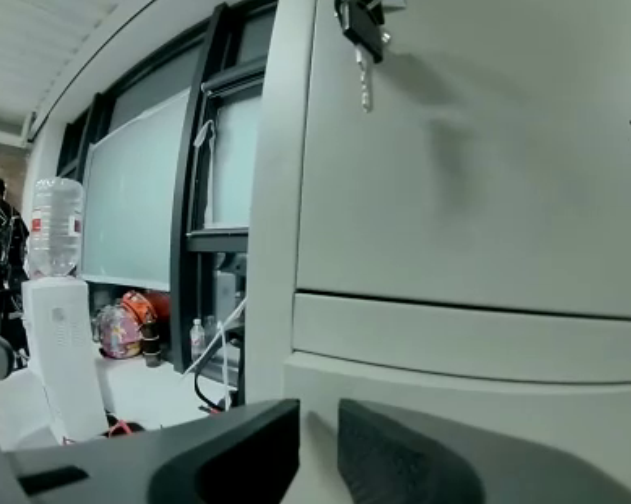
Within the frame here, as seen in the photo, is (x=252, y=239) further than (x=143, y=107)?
No

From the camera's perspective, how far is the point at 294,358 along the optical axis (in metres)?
0.116

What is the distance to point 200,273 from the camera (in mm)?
1168

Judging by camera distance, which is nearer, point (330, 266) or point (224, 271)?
point (330, 266)

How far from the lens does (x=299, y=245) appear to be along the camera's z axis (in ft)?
0.395

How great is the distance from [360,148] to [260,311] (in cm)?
9.7

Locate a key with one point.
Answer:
[359,17]

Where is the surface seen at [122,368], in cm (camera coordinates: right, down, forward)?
(-105.2, 60.6, 102.5)

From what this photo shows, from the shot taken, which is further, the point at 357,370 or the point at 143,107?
the point at 143,107

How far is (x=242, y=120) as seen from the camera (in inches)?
44.23

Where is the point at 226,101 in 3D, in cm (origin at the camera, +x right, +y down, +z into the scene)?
(-46.6, -80.6, 116.6)

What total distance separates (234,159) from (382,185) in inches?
46.43

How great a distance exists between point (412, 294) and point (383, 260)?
0.020 m

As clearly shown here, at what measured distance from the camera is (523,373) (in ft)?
0.259

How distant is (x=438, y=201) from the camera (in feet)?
0.322

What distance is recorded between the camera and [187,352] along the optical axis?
1.093 m

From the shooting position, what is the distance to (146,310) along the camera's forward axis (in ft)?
3.921
